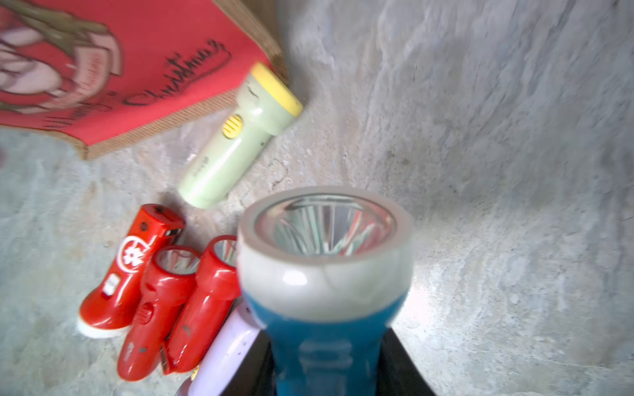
Q: Pixel [63, 291] vs pixel [340, 104]: is the first one nearer the camera? Reply YES or NO.
A: NO
Q: Is pixel [413, 380] more in the foreground than pixel [325, 27]? Reply YES or NO.
A: YES
Q: Checking: how far is pixel [116, 382] from my camera right now?
A: ~25.4 centimetres
